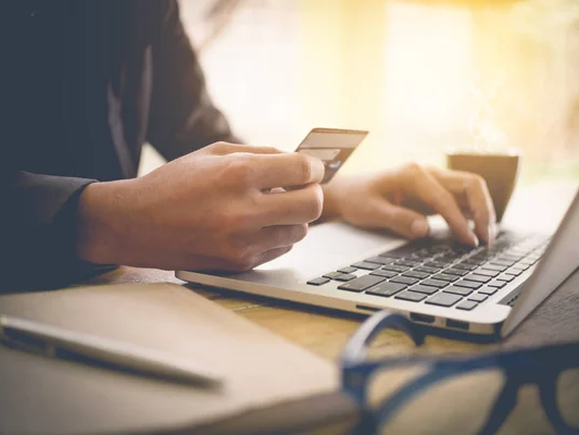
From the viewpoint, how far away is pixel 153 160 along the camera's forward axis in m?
2.01

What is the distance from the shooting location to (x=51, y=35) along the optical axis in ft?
2.68

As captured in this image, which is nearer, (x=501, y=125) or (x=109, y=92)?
(x=109, y=92)

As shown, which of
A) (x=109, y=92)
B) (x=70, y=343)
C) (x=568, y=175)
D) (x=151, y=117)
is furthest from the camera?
(x=568, y=175)

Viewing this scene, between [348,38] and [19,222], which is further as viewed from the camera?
[348,38]

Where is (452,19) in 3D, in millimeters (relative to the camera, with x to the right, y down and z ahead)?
(741, -901, 2336)

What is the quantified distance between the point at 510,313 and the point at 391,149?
6.91 feet

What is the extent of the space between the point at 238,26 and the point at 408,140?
3.02ft

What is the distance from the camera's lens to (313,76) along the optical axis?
2335 millimetres

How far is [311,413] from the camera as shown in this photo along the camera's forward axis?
23 centimetres

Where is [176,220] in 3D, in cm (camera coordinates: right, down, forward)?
(-11, 0, 49)

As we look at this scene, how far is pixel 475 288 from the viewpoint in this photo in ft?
1.56

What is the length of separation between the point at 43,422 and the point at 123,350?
0.05 meters

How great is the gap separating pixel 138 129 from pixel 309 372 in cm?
90

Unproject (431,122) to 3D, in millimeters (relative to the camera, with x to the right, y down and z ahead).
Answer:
(664, -444, 2400)

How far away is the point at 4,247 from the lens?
1.76ft

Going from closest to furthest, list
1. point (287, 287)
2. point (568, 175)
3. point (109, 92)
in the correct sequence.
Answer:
point (287, 287) → point (109, 92) → point (568, 175)

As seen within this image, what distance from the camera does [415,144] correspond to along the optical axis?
238 cm

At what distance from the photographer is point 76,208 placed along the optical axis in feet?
1.75

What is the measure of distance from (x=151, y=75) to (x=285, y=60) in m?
1.16

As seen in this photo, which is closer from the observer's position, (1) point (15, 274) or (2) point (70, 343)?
(2) point (70, 343)

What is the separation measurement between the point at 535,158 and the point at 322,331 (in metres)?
2.12

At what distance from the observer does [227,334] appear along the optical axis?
1.14 ft
